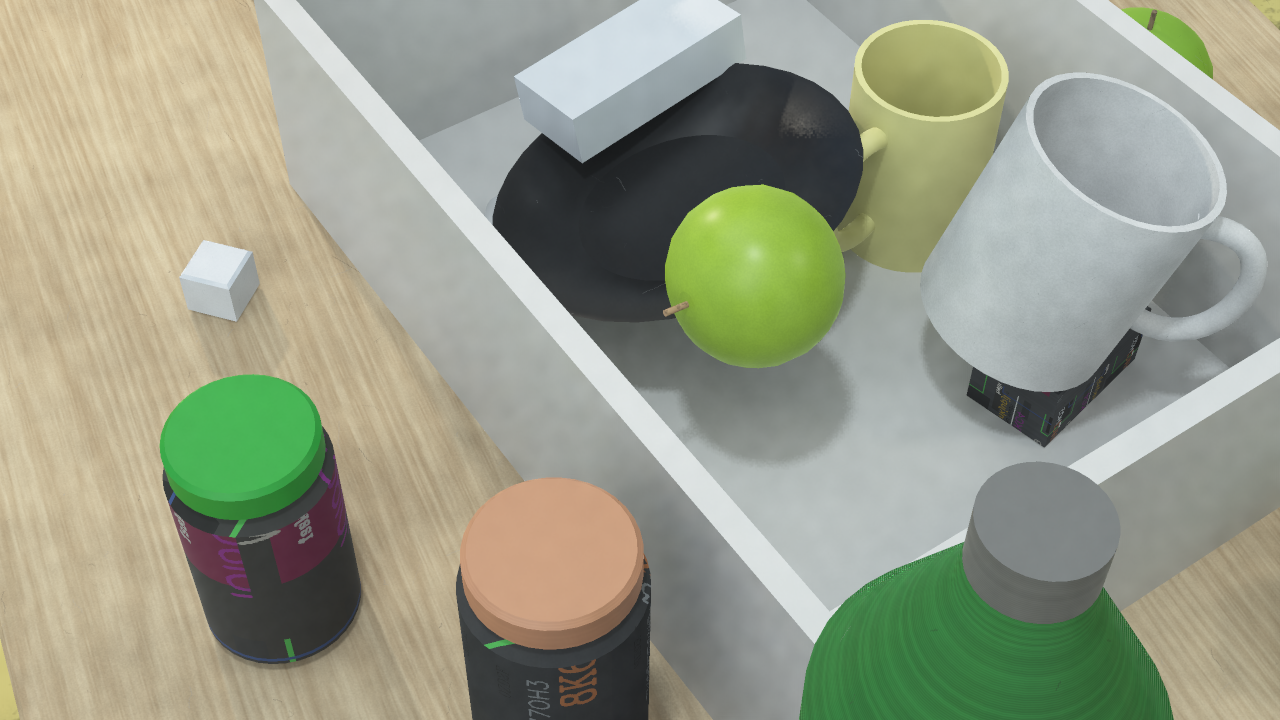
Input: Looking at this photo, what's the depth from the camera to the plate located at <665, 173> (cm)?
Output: 80.9 cm.
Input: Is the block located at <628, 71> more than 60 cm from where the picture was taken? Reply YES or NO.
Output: YES.
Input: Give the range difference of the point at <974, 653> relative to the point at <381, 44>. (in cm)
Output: -44.7 cm.
